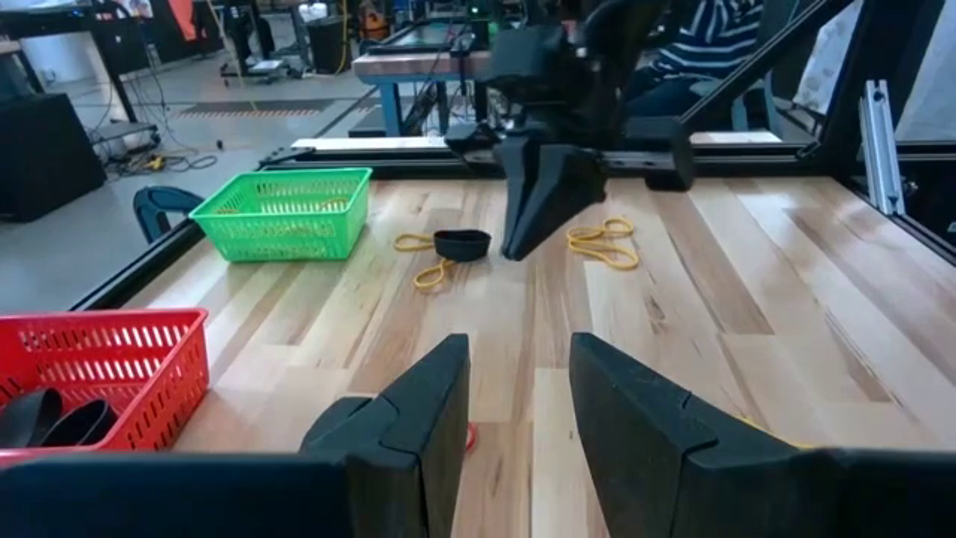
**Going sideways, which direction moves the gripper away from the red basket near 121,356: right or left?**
right

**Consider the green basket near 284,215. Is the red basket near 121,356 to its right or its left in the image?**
left

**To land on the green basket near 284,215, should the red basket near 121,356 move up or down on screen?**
up

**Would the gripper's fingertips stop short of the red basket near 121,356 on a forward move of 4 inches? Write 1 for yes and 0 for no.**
1

